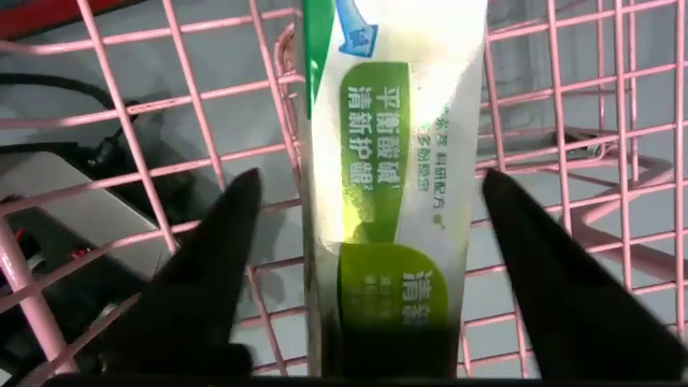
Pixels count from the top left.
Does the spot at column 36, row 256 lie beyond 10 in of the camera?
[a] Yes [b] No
[a] Yes
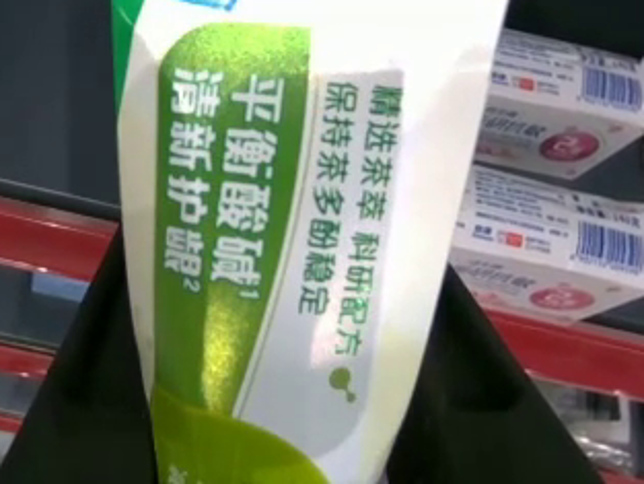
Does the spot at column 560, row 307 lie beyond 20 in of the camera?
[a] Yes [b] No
[b] No
